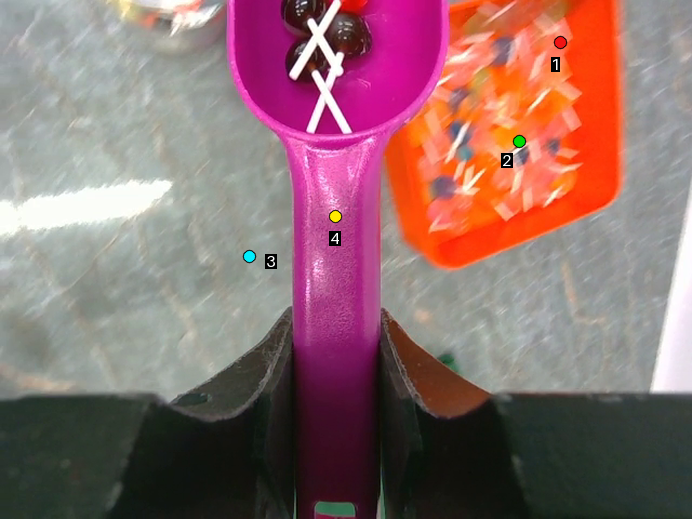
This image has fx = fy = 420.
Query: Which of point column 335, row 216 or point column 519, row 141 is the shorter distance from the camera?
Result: point column 335, row 216
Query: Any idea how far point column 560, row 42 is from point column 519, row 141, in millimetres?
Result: 86
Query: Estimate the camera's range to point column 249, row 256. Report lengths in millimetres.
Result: 346
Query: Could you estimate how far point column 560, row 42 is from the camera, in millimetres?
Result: 355
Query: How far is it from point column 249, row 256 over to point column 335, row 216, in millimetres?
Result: 253
